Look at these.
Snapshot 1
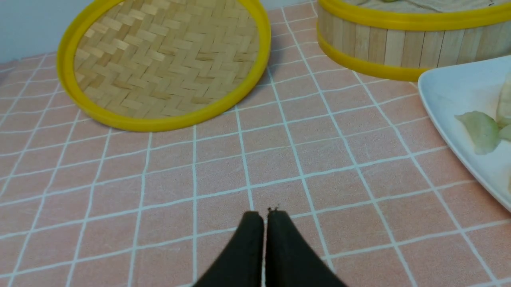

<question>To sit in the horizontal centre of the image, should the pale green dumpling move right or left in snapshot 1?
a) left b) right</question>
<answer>a</answer>
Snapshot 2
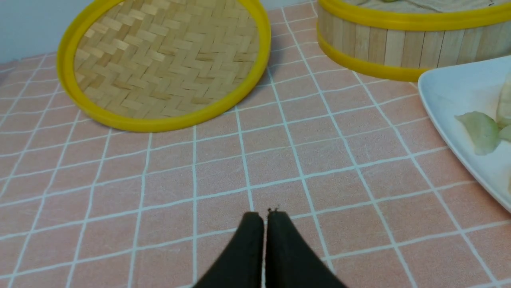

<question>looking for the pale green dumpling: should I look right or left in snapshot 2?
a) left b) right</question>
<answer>b</answer>
